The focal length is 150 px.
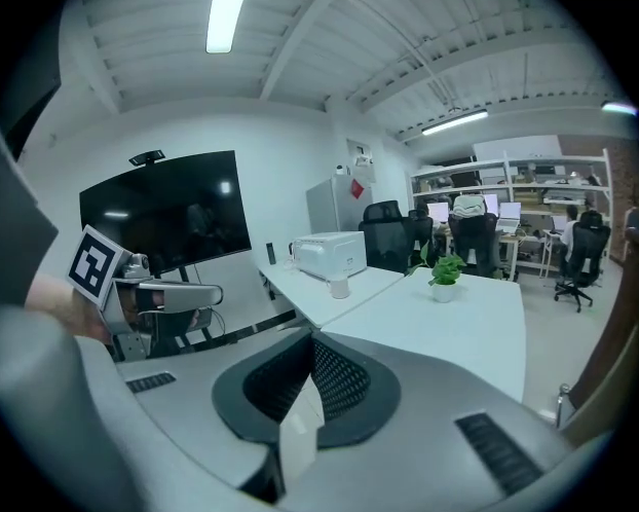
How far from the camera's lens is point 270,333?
161.0cm

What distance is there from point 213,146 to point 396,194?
2.943 m

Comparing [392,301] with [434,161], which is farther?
[434,161]

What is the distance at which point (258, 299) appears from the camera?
158.2 cm

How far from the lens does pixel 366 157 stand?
191.5cm

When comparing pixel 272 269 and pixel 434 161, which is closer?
pixel 272 269

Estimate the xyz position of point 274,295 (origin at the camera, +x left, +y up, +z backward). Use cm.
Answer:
(50.1, -44.8, -167.6)

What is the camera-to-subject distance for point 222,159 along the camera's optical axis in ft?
2.700

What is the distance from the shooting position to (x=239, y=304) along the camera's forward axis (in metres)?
1.483

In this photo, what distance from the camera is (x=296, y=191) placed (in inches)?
65.99

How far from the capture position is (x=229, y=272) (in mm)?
1401

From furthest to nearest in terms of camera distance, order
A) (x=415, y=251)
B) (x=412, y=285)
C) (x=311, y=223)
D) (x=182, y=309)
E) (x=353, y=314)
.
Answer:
(x=415, y=251) → (x=311, y=223) → (x=412, y=285) → (x=353, y=314) → (x=182, y=309)

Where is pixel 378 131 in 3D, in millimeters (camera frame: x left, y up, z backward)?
(-988, 2043, -2051)

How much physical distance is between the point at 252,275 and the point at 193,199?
93.8cm

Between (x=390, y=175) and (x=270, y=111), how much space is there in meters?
2.253

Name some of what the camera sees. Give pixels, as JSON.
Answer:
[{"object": "dark screen", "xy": [162, 224]}]

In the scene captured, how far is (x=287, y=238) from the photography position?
1685 mm

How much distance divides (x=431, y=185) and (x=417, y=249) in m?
1.686
